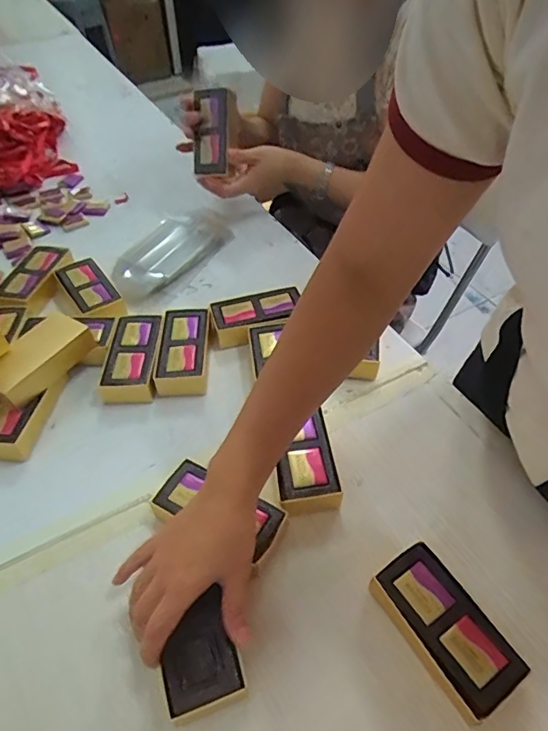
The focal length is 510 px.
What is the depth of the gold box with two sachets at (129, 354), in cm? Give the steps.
Edges: (134, 315), (125, 403)
Actual size ≈ 10.4 cm
Apparent size = √((134 − 125)² + (403 − 315)²) = 88 px
Distance from the camera = focal length × actual size / apparent size = 510 × 10.4 / 88 = 60.3 cm
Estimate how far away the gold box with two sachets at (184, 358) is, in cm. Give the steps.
Edges: (182, 309), (179, 396)
Actual size ≈ 10.3 cm
Apparent size = √((182 − 179)² + (396 − 309)²) = 87 px
Distance from the camera = focal length × actual size / apparent size = 510 × 10.3 / 87 = 60.4 cm
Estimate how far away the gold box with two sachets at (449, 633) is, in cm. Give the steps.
Edges: (388, 563), (503, 701)
Actual size ≈ 13.9 cm
Apparent size = √((503 − 388)² + (701 − 563)²) = 180 px
Distance from the camera = focal length × actual size / apparent size = 510 × 13.9 / 180 = 39.4 cm
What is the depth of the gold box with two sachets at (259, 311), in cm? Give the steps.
Edges: (210, 315), (300, 295)
Actual size ≈ 11.5 cm
Apparent size = √((300 − 210)² + (315 − 295)²) = 92 px
Distance from the camera = focal length × actual size / apparent size = 510 × 11.5 / 92 = 63.8 cm
